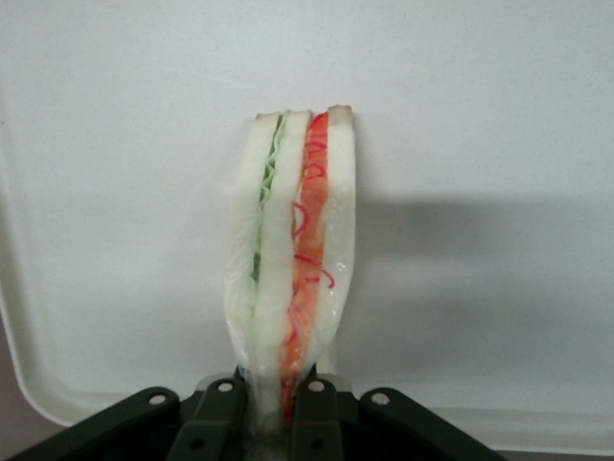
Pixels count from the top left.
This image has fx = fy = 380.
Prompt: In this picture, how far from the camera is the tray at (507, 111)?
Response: ~182 mm

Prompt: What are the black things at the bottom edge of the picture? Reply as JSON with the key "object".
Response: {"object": "gripper fingers"}

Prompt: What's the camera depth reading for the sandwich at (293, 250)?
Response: ~140 mm

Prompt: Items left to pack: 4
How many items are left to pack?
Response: 4 items

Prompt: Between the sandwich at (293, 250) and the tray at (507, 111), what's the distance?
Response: ~127 mm

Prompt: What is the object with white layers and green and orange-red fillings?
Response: It is a wrapped sandwich.

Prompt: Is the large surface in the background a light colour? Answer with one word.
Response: Yes

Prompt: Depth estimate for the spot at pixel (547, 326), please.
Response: ~206 mm

